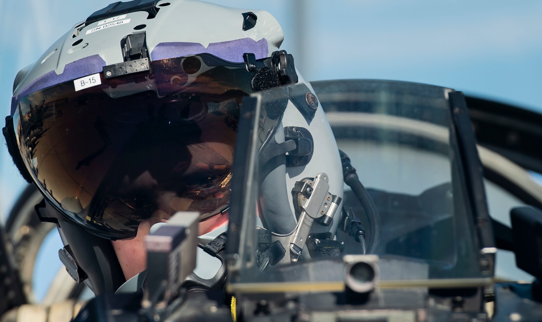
**What is the distance between the camera and the tinted visor near x=135, y=142 (centimetres)?**
78.0 cm

